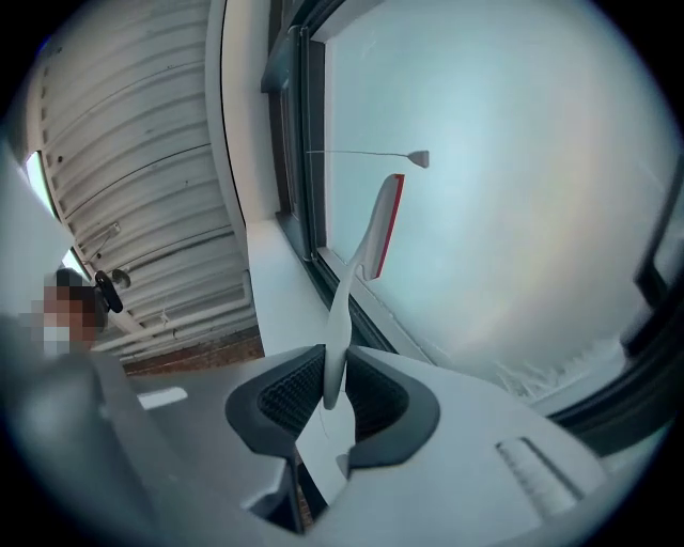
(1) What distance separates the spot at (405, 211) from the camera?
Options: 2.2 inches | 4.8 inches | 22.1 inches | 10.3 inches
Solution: 10.3 inches
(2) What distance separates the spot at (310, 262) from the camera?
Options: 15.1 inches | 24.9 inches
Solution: 24.9 inches
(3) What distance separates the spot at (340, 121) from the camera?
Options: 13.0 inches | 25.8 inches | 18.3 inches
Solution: 13.0 inches
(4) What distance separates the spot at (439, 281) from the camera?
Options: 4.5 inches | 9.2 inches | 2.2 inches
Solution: 9.2 inches
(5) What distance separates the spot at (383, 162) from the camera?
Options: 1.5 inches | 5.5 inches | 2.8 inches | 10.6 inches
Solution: 10.6 inches
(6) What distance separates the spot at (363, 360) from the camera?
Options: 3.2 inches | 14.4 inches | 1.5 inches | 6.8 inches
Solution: 3.2 inches
